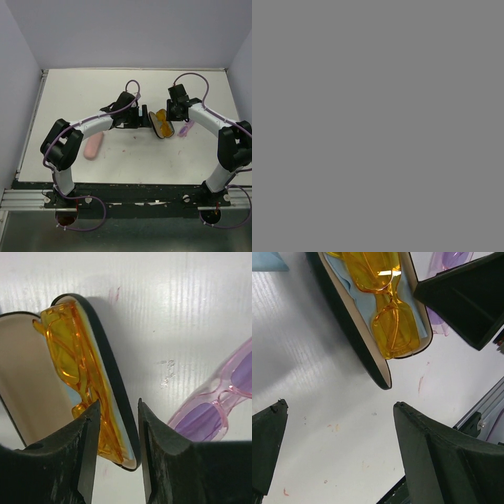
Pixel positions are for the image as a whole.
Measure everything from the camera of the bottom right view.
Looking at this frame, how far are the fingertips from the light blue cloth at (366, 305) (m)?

0.112 m

